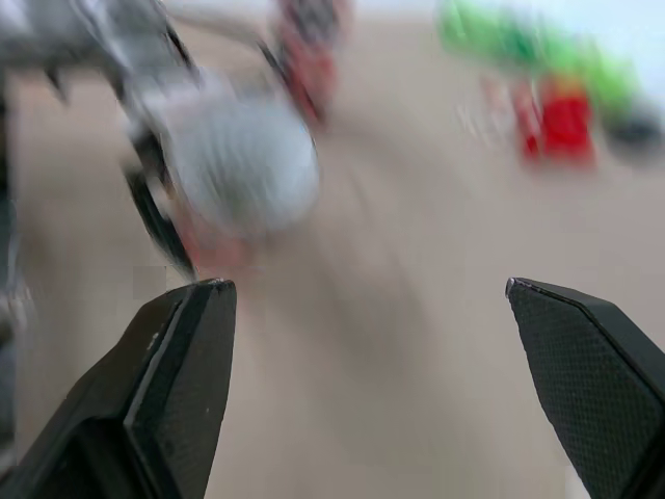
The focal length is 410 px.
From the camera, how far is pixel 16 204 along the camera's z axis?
1.067ft

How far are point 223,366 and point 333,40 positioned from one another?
400 millimetres

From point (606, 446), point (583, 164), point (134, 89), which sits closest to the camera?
point (606, 446)

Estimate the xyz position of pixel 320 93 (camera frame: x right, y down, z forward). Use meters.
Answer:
(-0.015, -0.173, 0.443)

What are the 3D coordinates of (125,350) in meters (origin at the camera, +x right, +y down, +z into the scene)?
(-0.033, 0.016, 0.063)

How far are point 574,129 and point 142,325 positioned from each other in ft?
1.74

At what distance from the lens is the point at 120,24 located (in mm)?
258

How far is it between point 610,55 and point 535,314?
64.6cm

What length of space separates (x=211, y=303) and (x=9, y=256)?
0.31m

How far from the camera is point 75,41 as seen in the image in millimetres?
258

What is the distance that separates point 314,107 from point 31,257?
0.30 m

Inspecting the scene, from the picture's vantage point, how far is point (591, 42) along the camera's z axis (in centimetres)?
57.5

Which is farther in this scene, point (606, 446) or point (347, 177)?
point (347, 177)

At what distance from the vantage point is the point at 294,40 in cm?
39.0

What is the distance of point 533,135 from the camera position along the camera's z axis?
47.1cm

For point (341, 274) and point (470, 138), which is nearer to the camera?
point (341, 274)

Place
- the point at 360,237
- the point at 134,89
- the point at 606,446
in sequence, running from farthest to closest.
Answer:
the point at 360,237 → the point at 134,89 → the point at 606,446

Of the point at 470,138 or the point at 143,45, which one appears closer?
the point at 143,45

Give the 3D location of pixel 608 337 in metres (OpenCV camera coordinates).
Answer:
(0.046, 0.015, 0.067)

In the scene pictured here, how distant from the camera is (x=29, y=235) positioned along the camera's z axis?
308mm

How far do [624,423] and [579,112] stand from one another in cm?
51.5

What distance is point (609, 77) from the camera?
21.54 inches

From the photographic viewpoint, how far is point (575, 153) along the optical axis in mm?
465
